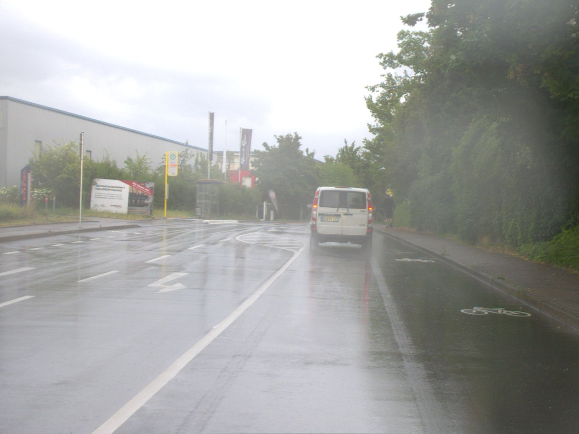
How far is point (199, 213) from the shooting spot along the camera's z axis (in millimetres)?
79509

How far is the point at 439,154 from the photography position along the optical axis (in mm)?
50648

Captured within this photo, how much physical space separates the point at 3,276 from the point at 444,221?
103 feet

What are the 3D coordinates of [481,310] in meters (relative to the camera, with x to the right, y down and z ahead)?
(2.86, 1.38, 18.40)

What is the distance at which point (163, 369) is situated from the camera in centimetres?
1085

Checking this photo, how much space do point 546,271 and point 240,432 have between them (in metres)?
18.6

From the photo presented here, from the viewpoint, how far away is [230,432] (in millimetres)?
8256

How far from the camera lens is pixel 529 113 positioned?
26.2m

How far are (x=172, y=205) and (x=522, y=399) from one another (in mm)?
60010

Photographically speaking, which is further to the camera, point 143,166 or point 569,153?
point 143,166

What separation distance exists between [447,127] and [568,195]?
20.6 metres

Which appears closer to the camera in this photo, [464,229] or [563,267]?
[563,267]

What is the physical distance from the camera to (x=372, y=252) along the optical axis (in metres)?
34.6

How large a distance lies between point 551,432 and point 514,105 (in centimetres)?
1846

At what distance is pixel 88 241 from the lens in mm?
34178

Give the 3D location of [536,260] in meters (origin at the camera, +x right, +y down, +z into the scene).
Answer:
(6.01, 1.05, 30.07)

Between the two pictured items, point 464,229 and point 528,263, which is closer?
point 528,263

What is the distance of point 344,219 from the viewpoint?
35494 mm

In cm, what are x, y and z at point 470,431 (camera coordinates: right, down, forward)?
(124, 146, 847)

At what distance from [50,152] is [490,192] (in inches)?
1231

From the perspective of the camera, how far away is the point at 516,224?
34461 millimetres

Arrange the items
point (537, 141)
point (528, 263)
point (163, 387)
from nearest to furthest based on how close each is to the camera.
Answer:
point (163, 387) → point (537, 141) → point (528, 263)

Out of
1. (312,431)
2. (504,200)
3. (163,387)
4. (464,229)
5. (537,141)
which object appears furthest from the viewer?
(464,229)
